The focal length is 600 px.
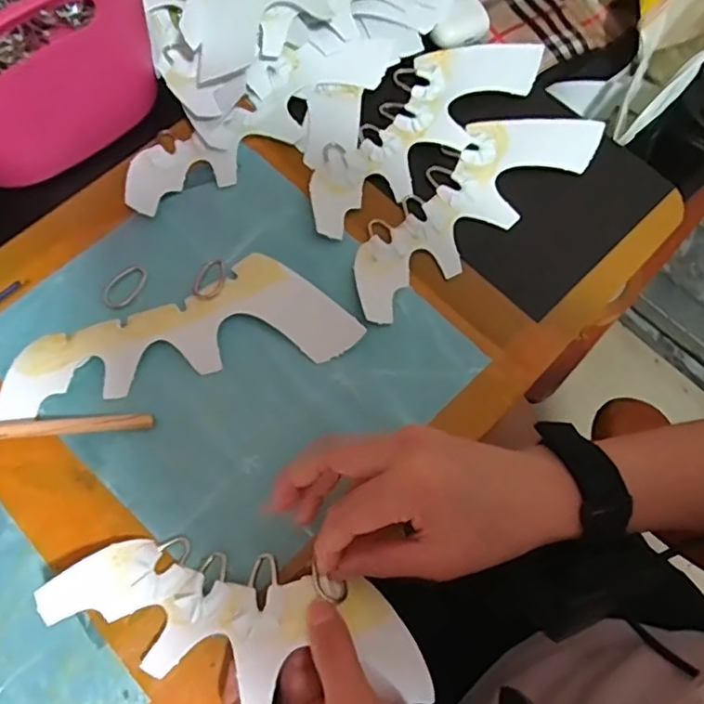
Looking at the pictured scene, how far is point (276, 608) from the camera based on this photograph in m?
0.309

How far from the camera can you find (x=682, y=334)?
1187 millimetres

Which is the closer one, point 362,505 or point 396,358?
point 362,505

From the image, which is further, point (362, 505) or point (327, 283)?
point (327, 283)

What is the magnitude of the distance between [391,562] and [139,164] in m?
0.317

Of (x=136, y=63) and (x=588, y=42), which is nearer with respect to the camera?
(x=136, y=63)

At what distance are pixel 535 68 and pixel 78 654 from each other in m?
0.510

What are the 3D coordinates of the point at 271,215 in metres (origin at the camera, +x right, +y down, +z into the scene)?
(-0.057, -0.097, 0.423)

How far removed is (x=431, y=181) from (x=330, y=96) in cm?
10.5

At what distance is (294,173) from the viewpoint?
0.440 meters

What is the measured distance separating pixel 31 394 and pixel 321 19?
33.4cm

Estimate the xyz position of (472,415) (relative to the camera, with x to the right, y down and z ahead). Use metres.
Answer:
(0.078, 0.041, 0.387)

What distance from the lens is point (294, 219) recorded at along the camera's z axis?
42.1cm

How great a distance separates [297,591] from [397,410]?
0.413 ft

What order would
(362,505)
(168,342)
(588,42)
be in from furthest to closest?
1. (588,42)
2. (168,342)
3. (362,505)

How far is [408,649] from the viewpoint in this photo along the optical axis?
312mm

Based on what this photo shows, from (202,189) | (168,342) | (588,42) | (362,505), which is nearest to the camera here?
(362,505)

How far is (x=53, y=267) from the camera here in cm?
41.5

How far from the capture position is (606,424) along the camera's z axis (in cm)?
51.6

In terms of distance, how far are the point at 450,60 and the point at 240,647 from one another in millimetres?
439

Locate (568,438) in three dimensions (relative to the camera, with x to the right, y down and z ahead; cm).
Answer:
(11.6, 4.7, 32.0)

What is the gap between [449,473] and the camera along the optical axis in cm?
28.0

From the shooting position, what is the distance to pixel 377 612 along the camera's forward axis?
318mm
